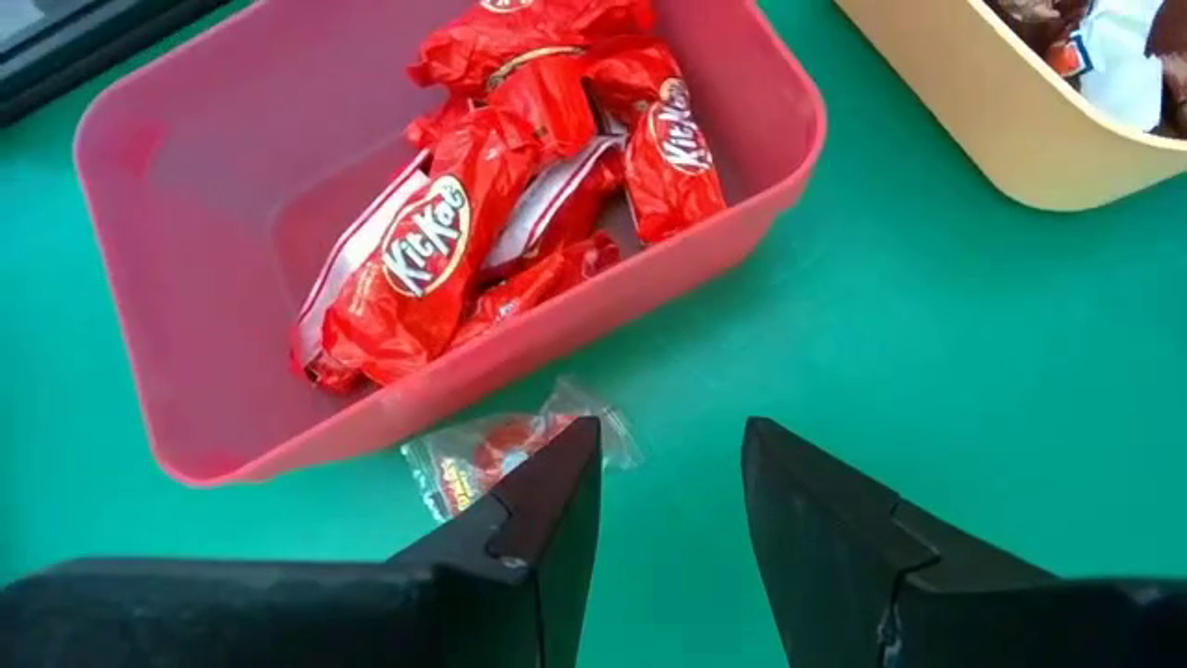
Could you tell me the width of the red candy near 394,316? [millimetres] Tell me briefly.
27 millimetres
What size is the red candy near 394,316 along its longest edge? [millimetres] Answer in a sentence.
I'd say 86 millimetres.
Depth reading at the yellow tray near 1061,158? [millimetres] Tell me briefly.
150 millimetres.
